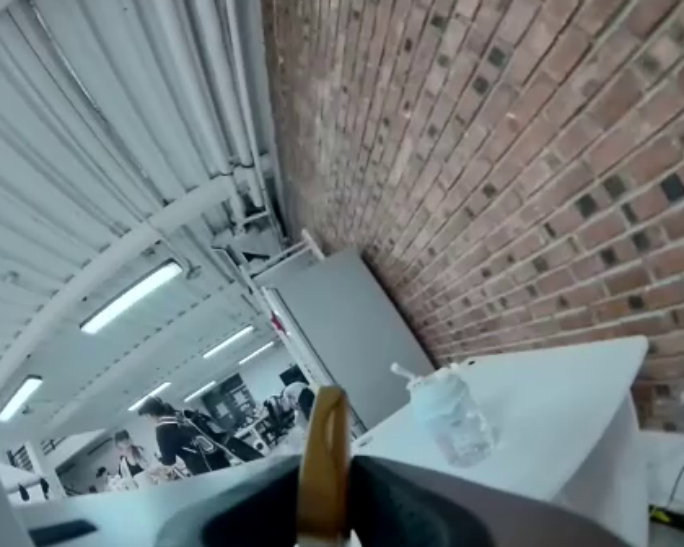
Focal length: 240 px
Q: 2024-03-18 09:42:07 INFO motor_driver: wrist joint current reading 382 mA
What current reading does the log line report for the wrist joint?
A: The log line reports a wrist joint current of 382 mA.
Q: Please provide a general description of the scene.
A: The photo shows a tilted, wide-angle view of an indoor workspace with a brick wall on one side and a pale, ridged ceiling with pipes and strip lights on the other. A clear container stands on a white surface near the wall. Several people are visible in the background.
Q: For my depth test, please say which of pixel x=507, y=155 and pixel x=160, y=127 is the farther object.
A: pixel x=160, y=127
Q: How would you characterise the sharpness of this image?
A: The image is rather soft, with fine details in the background appearing blurred.
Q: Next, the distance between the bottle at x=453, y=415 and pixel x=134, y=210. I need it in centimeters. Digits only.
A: 255
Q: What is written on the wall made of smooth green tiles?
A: The wall is reddish-brown brick, not green tile.
